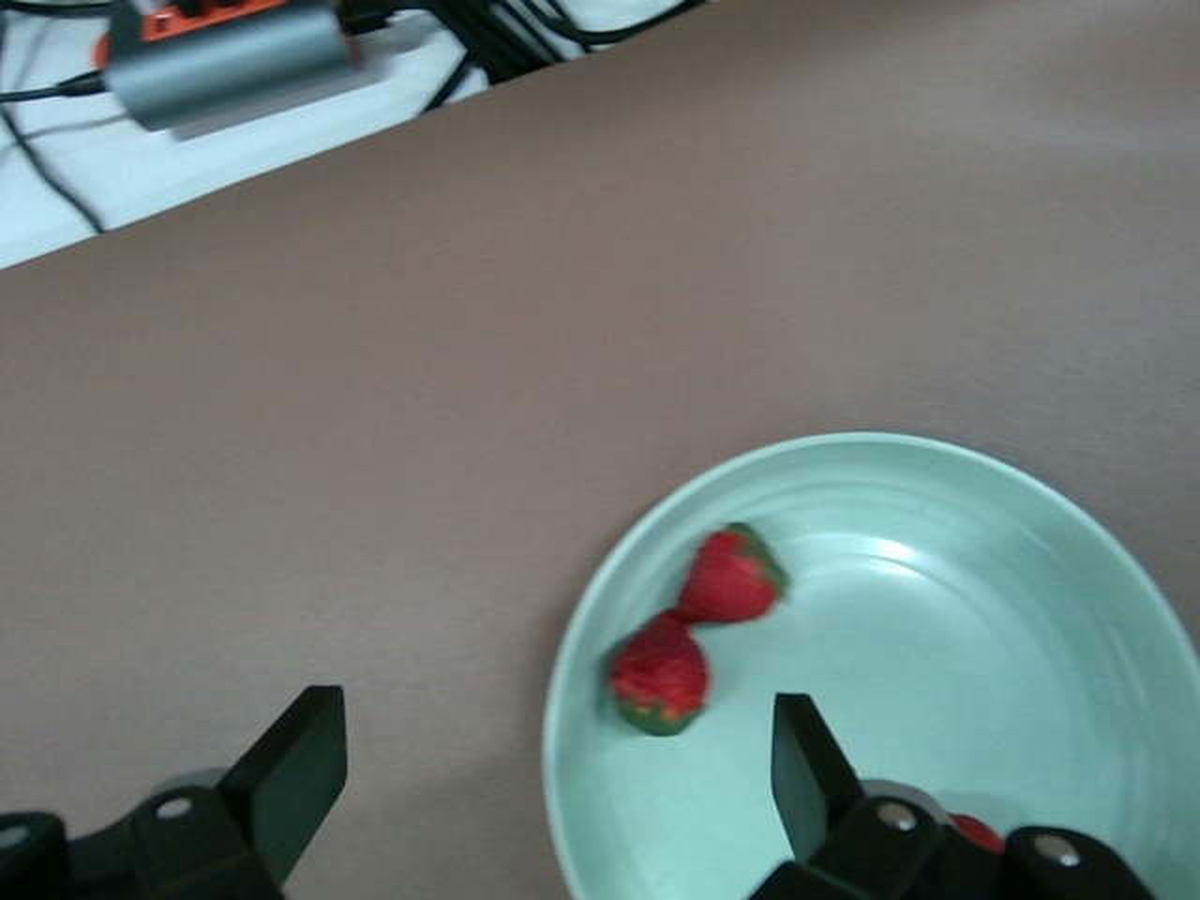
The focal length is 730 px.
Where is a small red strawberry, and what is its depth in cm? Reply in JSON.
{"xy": [660, 666], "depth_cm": 22.4}
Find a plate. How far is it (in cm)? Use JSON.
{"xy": [994, 660], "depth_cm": 23.8}
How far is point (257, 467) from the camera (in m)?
0.274
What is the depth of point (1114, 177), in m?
0.265
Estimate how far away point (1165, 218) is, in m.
0.261
